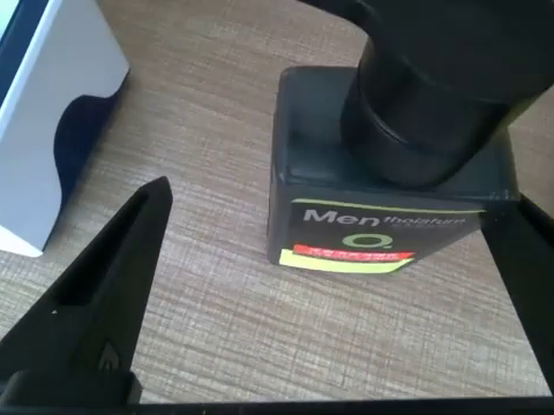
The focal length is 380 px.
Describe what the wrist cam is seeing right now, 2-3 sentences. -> A black, square-bodied Mentholatum Men bottle with a black pump top stands on a light wood-grain surface. Black gripper fingers come in from the lower left and the right, and part of a white and dark blue object shows at the upper left.
Compute the depth of the spot at pixel (43, 341) in camera coordinates. Tell me briefly. -> Maybe 2.6 inches.
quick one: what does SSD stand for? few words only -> Solid-state drive
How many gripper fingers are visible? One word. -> Two
Verify: the spot at pixel (242, 134) has smaller depth from the camera than the dark grey bottle located at (392, 219). -> No
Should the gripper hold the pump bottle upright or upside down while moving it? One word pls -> Upright
